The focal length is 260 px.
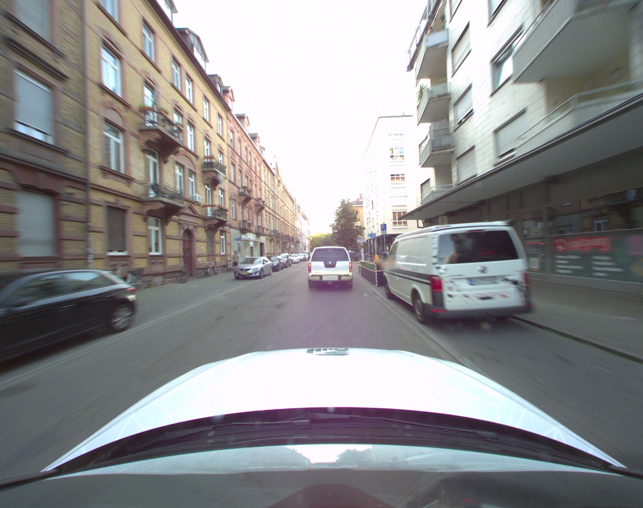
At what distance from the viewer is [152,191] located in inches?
511

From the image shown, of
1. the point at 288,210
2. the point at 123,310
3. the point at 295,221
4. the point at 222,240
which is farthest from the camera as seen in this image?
the point at 295,221

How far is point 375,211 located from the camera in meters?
37.5

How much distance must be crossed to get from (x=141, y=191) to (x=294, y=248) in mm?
58519

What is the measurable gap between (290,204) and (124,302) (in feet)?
210

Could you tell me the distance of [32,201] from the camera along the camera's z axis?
8.46 metres

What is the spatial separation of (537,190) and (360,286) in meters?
7.19

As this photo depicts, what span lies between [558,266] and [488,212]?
3996mm

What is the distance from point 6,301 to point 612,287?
12.2 metres

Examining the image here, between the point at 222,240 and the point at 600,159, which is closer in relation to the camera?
the point at 600,159

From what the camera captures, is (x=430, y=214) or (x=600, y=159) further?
(x=430, y=214)

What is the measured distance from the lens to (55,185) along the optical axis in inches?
351

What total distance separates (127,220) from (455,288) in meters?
13.8

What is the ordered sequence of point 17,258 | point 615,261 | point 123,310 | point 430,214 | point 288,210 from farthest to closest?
1. point 288,210
2. point 430,214
3. point 17,258
4. point 615,261
5. point 123,310

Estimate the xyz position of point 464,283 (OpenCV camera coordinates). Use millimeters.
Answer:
(2569, 528, 4668)

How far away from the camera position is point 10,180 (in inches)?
300

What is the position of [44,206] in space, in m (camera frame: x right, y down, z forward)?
(-9.38, -1.61, 8.84)

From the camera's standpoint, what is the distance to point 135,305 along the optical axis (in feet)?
19.8

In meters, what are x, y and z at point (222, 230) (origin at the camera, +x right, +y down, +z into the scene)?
(-8.81, -2.08, 23.04)

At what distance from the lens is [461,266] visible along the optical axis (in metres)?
4.67

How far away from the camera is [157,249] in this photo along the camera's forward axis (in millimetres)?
14756

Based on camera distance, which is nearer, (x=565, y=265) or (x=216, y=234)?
(x=565, y=265)

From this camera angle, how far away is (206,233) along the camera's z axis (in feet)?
65.2
